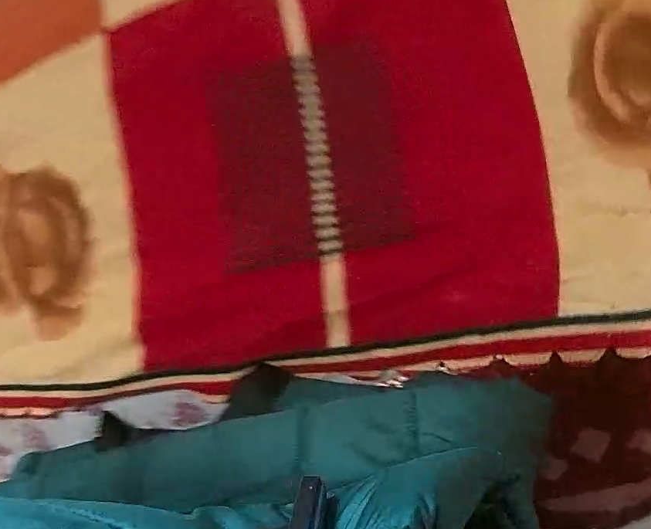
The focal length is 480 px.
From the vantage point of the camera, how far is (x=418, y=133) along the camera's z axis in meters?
0.277

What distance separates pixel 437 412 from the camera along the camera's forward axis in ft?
0.664

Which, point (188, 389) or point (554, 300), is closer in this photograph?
point (554, 300)

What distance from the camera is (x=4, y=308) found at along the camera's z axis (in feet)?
1.189

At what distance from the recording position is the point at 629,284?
0.239 meters

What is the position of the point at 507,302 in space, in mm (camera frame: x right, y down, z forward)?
(108, 20, 270)

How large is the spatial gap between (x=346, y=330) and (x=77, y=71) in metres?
0.282

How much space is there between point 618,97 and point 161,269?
1.024 feet

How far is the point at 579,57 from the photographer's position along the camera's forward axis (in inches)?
9.56

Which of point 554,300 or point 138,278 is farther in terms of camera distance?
point 138,278

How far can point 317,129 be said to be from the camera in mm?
291

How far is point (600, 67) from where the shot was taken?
239 mm

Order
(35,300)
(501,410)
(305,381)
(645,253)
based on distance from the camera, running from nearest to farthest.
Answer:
(501,410) < (645,253) < (305,381) < (35,300)

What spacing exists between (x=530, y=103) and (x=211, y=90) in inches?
7.87

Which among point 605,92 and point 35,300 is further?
point 35,300

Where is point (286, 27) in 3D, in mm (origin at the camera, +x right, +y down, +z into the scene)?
(-27, -157, 285)

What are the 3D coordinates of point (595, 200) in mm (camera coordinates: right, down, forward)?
(155, -45, 247)

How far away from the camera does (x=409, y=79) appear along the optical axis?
10.84 inches

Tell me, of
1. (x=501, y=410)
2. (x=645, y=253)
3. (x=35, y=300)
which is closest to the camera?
(x=501, y=410)

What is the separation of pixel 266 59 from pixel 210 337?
18.7 cm

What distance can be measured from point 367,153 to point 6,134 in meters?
0.301

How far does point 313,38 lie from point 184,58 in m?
0.088

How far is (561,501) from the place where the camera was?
20.1 centimetres
